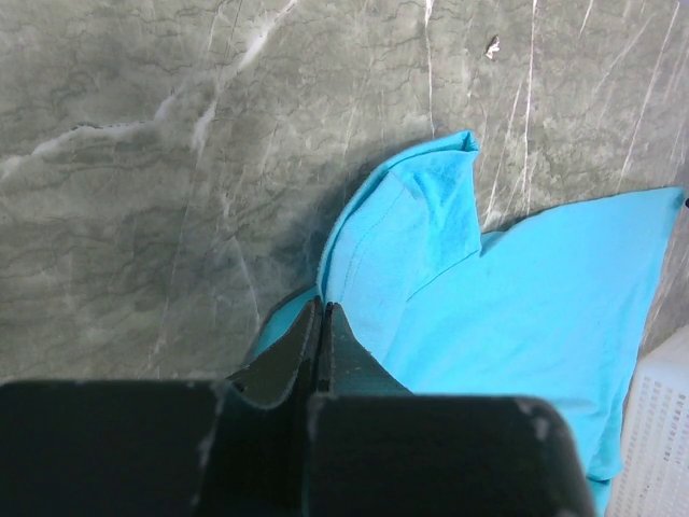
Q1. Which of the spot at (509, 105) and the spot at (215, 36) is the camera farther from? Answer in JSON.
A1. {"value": "spot at (509, 105)"}

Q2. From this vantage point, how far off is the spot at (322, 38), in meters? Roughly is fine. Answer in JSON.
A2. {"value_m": 0.19}

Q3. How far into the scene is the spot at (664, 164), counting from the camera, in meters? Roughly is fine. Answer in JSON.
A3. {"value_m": 0.47}

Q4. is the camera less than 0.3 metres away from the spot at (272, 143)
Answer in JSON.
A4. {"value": true}

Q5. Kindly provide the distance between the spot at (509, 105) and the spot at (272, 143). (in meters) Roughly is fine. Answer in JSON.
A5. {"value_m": 0.18}

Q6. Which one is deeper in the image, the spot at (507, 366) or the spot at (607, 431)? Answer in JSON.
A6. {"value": "spot at (607, 431)"}

